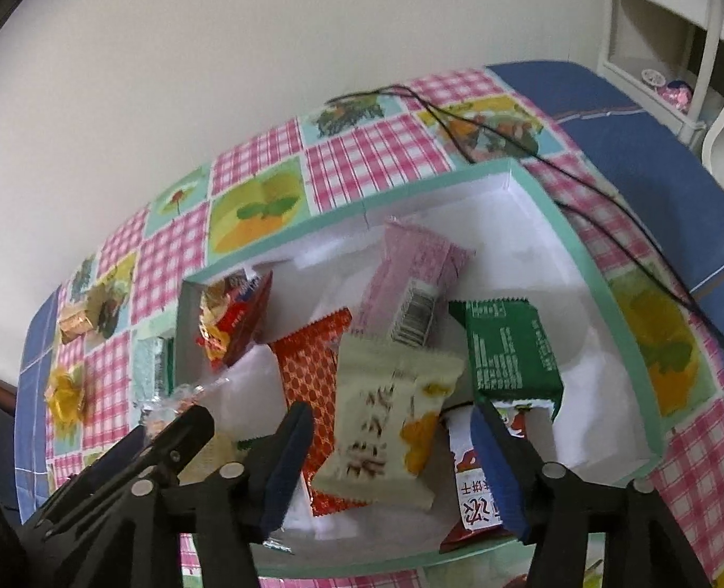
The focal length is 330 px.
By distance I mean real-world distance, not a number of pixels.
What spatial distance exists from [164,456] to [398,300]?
0.450 ft

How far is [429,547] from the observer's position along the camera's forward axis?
0.135 metres

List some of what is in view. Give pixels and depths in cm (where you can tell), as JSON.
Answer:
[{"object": "black cable", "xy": [587, 216]}, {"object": "cream packet", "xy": [389, 430], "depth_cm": 15.0}]

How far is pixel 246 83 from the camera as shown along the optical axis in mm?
327

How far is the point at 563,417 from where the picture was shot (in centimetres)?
14.9

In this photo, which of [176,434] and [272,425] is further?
[272,425]

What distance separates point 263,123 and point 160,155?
0.507 ft

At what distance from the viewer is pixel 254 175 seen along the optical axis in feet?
1.093

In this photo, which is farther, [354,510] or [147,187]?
[147,187]

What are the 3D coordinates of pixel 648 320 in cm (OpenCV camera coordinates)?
(19.2, 1.3, 15.6)

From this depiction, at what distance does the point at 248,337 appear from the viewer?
200 mm

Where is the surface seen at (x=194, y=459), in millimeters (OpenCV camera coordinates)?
(-92, 85, 140)

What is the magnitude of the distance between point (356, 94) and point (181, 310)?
32.3 centimetres

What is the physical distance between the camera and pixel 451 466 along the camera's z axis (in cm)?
15.6

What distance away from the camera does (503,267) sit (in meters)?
0.203

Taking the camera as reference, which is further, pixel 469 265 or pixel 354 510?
pixel 469 265

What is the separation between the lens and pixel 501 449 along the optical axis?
0.078 m

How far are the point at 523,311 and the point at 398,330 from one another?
6.9 cm
